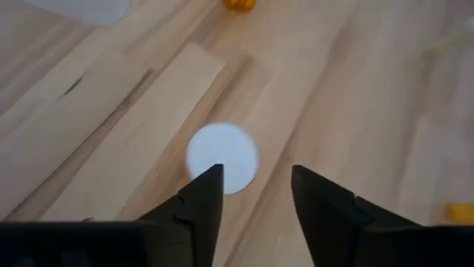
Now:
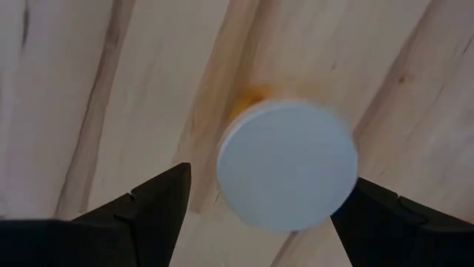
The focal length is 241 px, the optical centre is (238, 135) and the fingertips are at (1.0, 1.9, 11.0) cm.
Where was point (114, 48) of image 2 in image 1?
[124, 108]
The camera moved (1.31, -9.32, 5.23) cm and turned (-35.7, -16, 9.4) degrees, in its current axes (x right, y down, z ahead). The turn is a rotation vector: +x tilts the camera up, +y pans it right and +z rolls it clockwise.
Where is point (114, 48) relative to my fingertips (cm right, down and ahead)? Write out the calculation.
Same point in image 1: (124, 108)
Lens distortion: small
Without the rotation = (124, 108) rotated by (35.7, 16, -9.4) degrees = (163, -48)
Shift in y = -48 − 48 = -96 px
Pixels from centre = -48 − 135 = -183 px
Depth = (focal length × move down − pixels from centre × move ahead) / shift = (241 × (-9.32) − (-183) × 5.23) / (-96) = (-2246.12 − (-957.09)) / (-96) = -1289.03 / (-96) = 13.4 cm
Right of the camera = (x − centre x) × depth / focal length = (114 − 238) × 13.4 / 241 = -6.9 cm
Down from the camera = (y − centre y) × depth / focal length = (48 − 135) × 13.4 / 241 = -4.8 cm
Offset = (right, down, depth) − fingertips = (-6.9, -4.8, 13.4) − (1.0, 1.9, 11.0) = (-7.9, -6.7, 2.4) cm
Between the fingers? no
